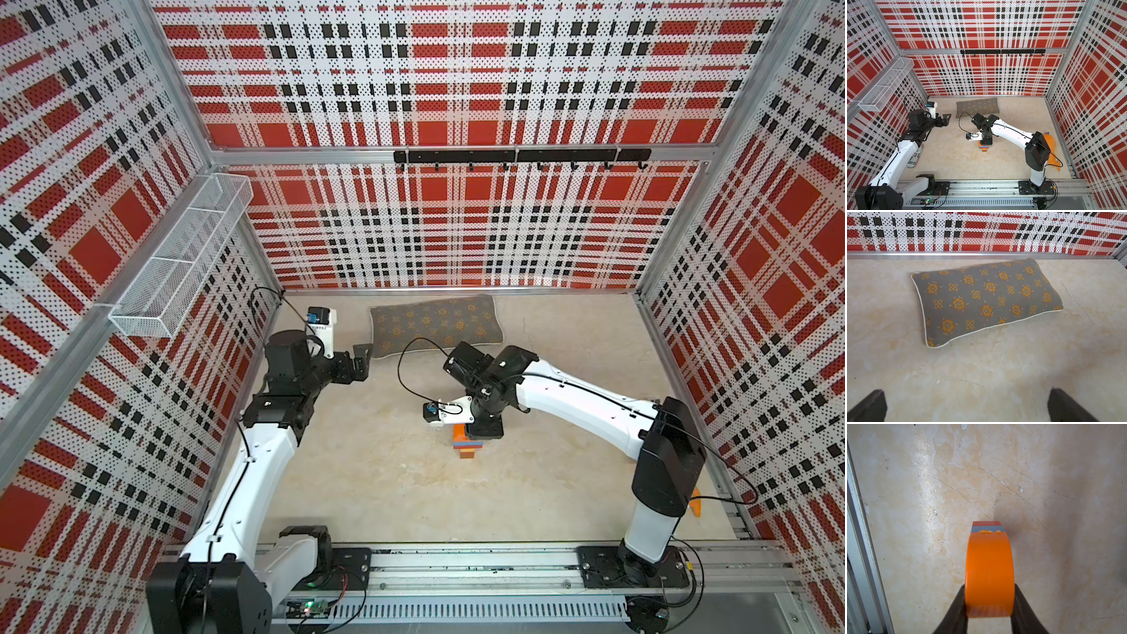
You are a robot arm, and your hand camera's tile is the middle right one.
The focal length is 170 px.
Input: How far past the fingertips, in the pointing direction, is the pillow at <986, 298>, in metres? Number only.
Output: 0.277
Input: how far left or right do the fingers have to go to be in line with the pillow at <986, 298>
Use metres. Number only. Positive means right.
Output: 0.044
